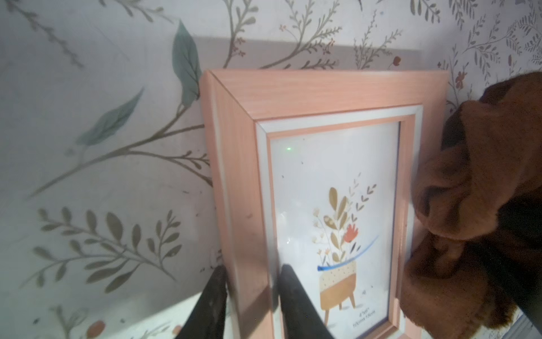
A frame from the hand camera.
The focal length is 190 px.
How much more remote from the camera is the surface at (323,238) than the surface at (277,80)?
3.2 cm

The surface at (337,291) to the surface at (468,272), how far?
8.0 cm

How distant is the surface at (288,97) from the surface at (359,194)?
7.6 cm

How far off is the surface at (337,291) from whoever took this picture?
12.3 cm

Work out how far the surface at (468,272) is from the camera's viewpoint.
11.7 cm

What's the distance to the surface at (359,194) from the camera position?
11.9 cm

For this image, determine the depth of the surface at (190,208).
8.9 cm

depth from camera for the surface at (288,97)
8.4 cm

